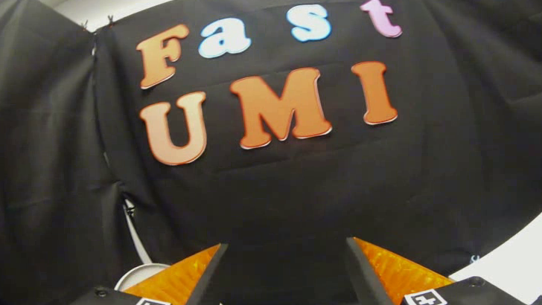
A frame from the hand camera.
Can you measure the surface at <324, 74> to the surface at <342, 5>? About 512 millimetres.
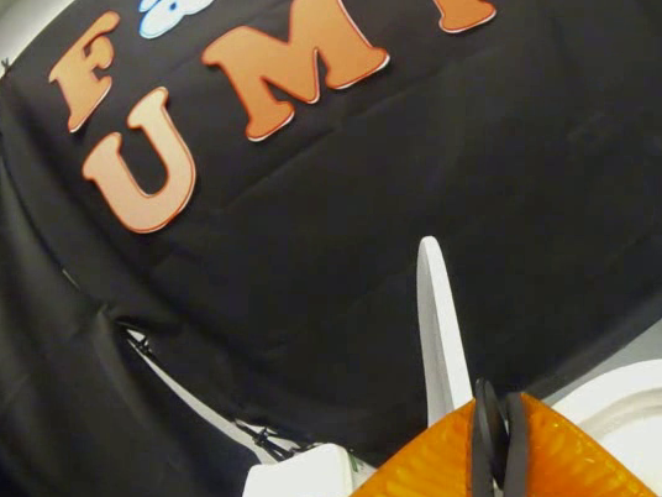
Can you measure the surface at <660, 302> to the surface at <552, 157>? About 699 millimetres.
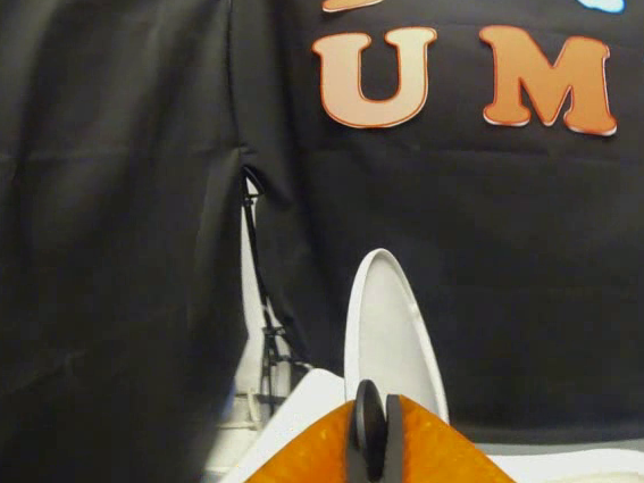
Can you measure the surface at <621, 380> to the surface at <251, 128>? About 1544 millimetres.
